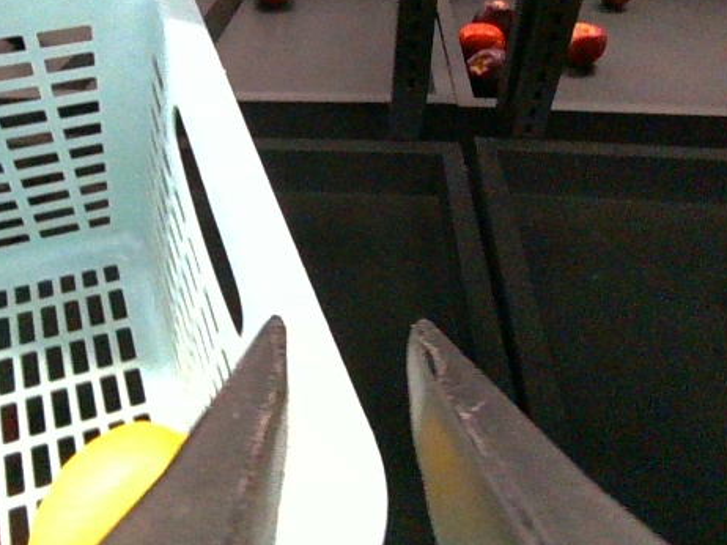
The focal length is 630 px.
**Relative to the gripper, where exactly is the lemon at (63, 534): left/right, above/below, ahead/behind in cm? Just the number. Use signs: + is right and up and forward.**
[-10.6, -18.2, 7.9]

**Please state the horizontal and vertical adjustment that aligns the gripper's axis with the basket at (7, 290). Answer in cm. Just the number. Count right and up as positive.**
[-18.9, -17.3]

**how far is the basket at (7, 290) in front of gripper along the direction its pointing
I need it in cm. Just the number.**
23.1

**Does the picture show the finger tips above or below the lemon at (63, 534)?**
above

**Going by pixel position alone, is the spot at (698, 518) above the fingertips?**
no

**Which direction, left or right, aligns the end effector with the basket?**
left

